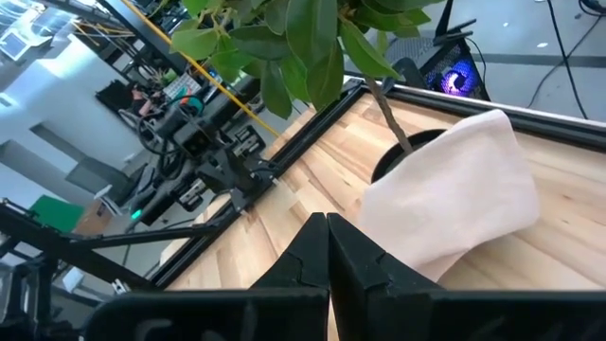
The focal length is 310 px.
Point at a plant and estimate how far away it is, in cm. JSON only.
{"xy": [263, 45], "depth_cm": 19.7}
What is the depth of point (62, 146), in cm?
402.0
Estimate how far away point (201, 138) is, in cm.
52.0
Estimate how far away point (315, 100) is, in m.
0.20
